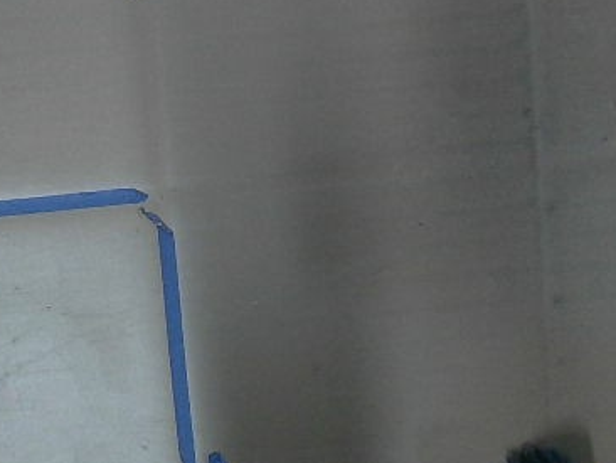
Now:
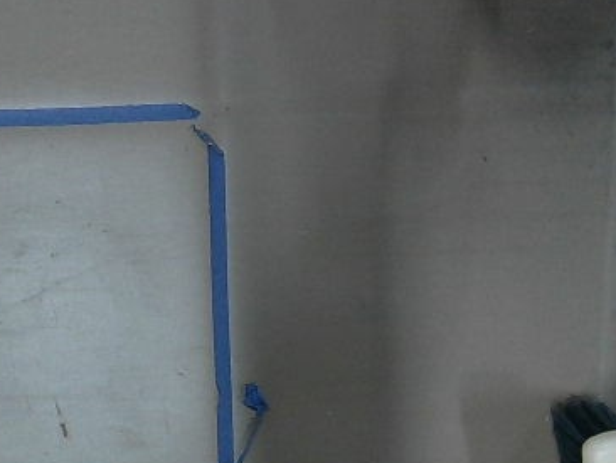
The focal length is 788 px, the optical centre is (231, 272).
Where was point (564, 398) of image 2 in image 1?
[518, 446]
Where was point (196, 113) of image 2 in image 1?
[144, 196]
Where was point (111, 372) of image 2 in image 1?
[77, 451]
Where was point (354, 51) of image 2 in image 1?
[290, 130]
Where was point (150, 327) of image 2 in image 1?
[112, 404]
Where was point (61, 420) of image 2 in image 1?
out of view
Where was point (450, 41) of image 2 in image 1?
[379, 116]
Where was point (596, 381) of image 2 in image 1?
[546, 428]
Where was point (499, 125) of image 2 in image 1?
[431, 191]
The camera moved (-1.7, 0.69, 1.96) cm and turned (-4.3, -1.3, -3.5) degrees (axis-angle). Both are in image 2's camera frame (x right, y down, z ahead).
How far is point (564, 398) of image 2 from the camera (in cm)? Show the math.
Same point in image 1: (518, 446)
Lens distortion: small
With the camera's turn undone = (518, 446) rotated by (4.3, 1.3, 3.5) degrees = (525, 404)
Parallax in x = 525 − 564 = -39 px
Pixels from centre = 525 − 231 = 294 px
Depth = (focal length × move right − pixels from centre × move ahead) ÷ parallax = (788 × (-1.7) − 294 × 1.96) ÷ (-39) = (-1339.6 − 576.24) ÷ (-39) = -1915.84 ÷ (-39) = 49.1 cm
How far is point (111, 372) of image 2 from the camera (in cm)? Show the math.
Same point in image 1: (77, 451)
Lens distortion: small
With the camera's turn undone = (77, 451) rotated by (4.3, 1.3, 3.5) degrees = (89, 380)
Parallax in x = 89 − 111 = -22 px
Pixels from centre = 89 − 231 = -142 px
Depth = (focal length × move right − pixels from centre × move ahead) ÷ parallax = (788 × (-1.7) − (-142) × 1.96) ÷ (-22) = (-1339.6 − (-278.32)) ÷ (-22) = -1061.28 ÷ (-22) = 48.2 cm
